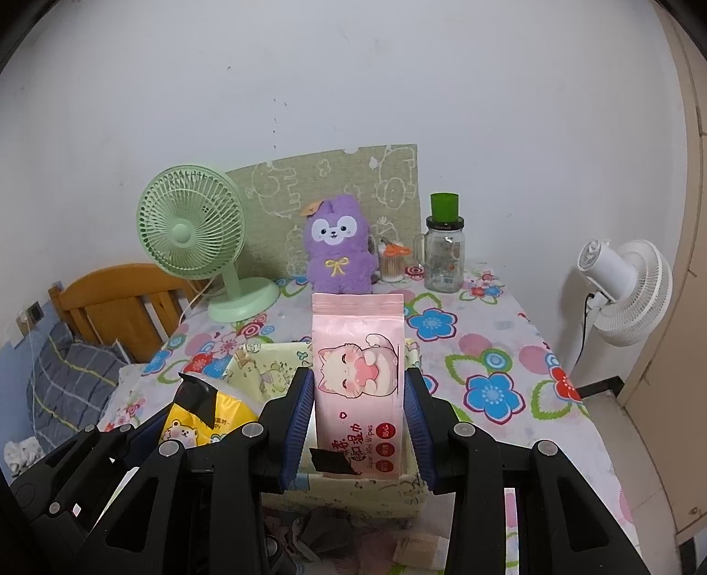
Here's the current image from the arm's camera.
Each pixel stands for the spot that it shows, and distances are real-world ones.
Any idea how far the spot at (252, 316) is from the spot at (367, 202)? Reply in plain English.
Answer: About 0.348 metres.
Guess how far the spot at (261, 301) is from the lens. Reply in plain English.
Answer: Somewhere near 0.578 metres.
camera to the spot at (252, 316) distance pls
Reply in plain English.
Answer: 0.556 metres from the camera.
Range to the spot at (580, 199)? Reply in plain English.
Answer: Approximately 0.555 metres.
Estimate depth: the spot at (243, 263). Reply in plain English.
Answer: Looks like 0.694 metres.
